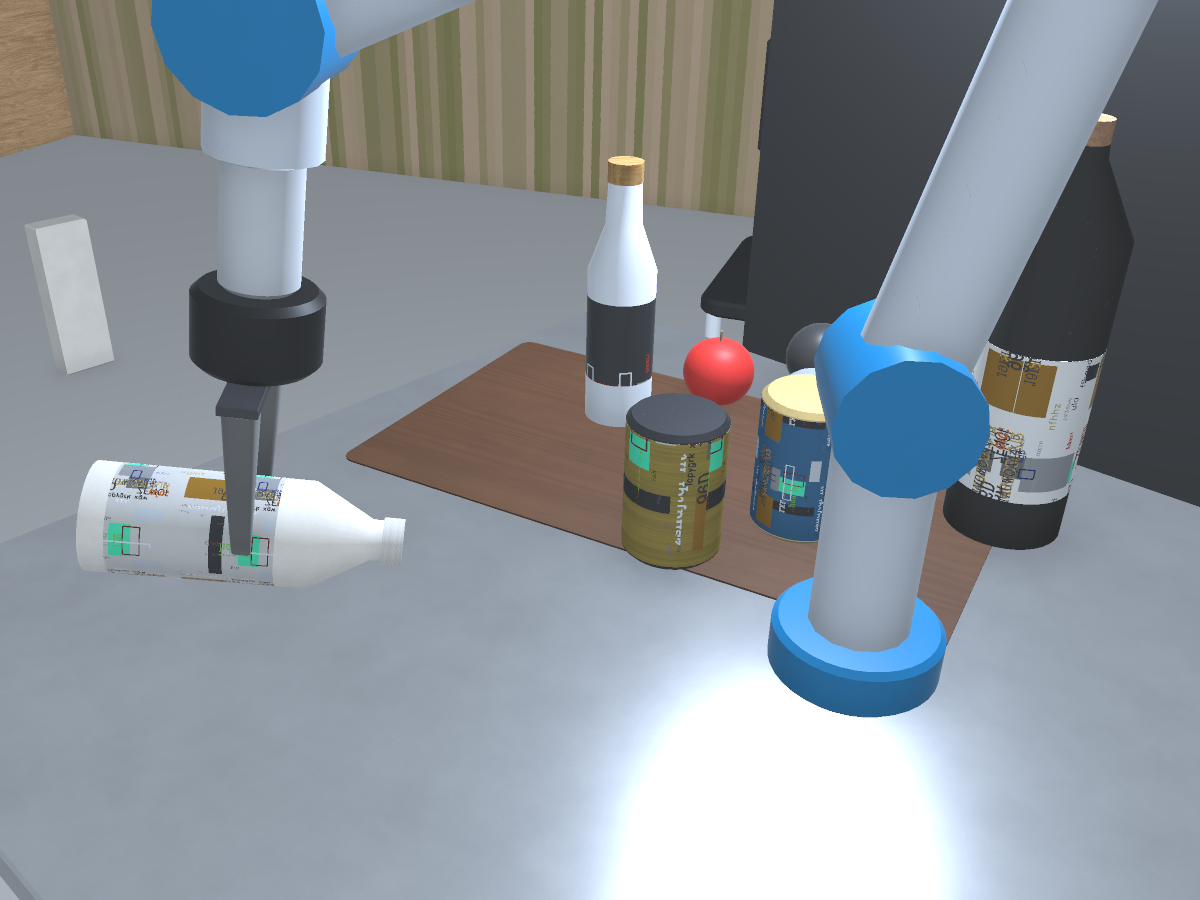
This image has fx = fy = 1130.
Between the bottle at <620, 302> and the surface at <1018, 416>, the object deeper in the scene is the bottle at <620, 302>.
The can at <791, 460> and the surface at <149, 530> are 0.43 metres apart.
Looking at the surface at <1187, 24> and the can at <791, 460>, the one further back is the surface at <1187, 24>.
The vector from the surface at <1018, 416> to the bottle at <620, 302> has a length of 0.33 metres.
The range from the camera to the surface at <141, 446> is 2.44 metres.
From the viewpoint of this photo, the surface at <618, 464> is 0.95 metres away.
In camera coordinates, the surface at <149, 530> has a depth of 0.67 metres.
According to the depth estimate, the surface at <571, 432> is 1.00 metres from the camera.
